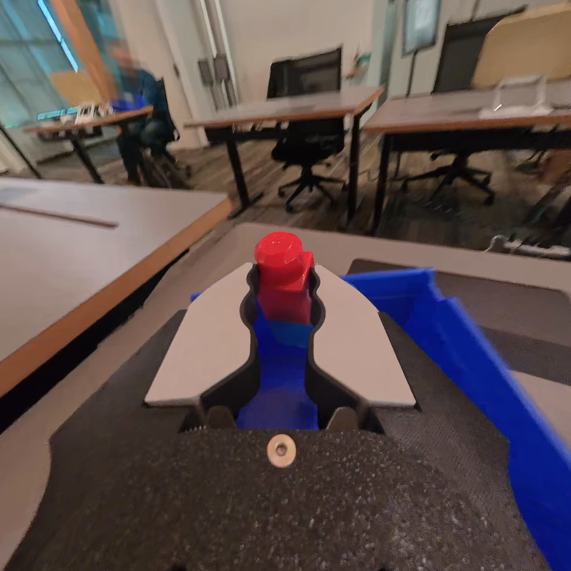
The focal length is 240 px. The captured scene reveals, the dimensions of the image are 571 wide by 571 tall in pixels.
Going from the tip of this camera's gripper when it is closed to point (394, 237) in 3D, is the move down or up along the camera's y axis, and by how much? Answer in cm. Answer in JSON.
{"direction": "up", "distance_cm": 32.1}

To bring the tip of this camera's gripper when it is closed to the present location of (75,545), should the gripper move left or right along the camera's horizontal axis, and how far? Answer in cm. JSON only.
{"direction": "left", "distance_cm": 3.2}

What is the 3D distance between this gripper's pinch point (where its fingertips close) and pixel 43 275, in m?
0.421

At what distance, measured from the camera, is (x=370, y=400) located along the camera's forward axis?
0.206 ft

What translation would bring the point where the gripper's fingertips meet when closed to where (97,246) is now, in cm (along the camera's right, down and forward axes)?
(-31.7, -5.7, 26.3)

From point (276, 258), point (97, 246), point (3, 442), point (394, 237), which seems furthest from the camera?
point (394, 237)

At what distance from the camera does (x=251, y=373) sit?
72 millimetres

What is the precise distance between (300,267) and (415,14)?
2.540 m

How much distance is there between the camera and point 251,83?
13.152 ft

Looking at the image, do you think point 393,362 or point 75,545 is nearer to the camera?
point 75,545

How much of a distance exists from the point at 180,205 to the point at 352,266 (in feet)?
1.211

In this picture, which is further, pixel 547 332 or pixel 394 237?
pixel 394 237

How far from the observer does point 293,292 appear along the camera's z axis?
13.3 cm

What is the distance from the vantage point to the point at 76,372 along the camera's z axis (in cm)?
29.7

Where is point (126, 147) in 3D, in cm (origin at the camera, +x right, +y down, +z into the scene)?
(-179.8, -156.0, 270.5)

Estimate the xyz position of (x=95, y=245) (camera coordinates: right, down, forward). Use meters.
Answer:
(-0.324, -0.068, 0.408)

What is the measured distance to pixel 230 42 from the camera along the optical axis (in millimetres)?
3761

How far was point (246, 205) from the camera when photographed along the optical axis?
230.4 centimetres

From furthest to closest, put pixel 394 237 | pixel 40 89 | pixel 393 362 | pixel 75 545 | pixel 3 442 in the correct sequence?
1. pixel 40 89
2. pixel 394 237
3. pixel 3 442
4. pixel 393 362
5. pixel 75 545

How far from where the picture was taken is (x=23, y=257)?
41.3 centimetres

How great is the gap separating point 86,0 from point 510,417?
592.3 centimetres

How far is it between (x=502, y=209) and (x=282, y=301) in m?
2.251

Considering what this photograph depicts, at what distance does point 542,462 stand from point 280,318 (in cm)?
14.9

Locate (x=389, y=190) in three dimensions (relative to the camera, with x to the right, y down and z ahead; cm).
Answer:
(93.6, -85.3, 215.7)

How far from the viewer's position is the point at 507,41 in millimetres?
934

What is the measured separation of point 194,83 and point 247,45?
102.4 centimetres

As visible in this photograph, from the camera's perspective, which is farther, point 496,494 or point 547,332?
point 547,332
